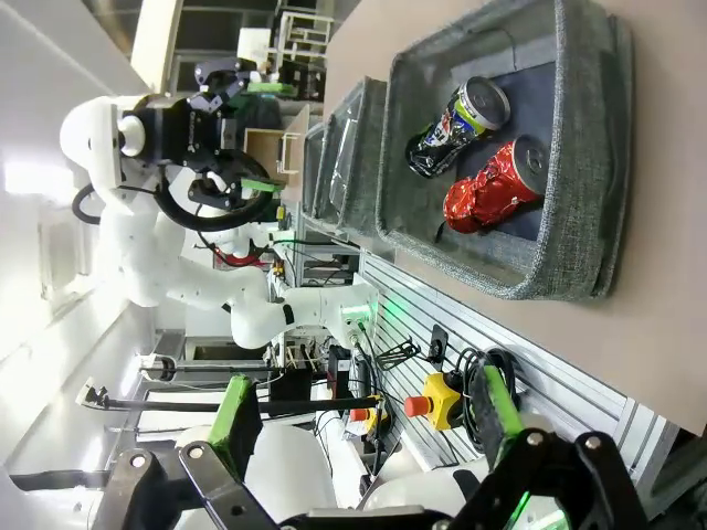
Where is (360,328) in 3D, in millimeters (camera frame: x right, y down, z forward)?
(18, 155, 1108)

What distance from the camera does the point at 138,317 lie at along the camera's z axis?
14.708 feet

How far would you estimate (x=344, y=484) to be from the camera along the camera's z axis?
99.5cm

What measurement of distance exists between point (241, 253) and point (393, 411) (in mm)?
1666

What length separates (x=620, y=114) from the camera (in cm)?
21.4

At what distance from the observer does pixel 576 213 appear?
21.5cm

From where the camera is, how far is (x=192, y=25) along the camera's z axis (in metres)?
4.50

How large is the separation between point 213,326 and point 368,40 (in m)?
4.79

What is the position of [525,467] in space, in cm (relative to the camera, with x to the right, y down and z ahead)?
(4.1, 4.7, 8.2)

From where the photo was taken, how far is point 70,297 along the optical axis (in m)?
2.70

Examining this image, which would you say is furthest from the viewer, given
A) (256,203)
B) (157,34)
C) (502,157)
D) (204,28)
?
(204,28)

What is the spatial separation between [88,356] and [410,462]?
11.014 ft

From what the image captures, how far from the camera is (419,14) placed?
53.4 cm

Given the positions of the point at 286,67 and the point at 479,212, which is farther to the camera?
the point at 286,67

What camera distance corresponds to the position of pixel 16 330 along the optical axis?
1839mm

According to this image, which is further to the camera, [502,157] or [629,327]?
[502,157]

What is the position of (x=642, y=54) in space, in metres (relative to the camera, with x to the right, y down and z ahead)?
(0.200, -0.152, 0.194)

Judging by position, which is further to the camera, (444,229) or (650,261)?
(444,229)

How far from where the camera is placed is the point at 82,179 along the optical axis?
2.88 meters

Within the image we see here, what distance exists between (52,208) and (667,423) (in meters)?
3.38

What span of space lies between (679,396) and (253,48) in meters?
5.32

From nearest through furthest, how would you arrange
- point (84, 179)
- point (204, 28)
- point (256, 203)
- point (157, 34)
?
1. point (256, 203)
2. point (84, 179)
3. point (157, 34)
4. point (204, 28)

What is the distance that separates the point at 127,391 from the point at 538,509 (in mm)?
4555
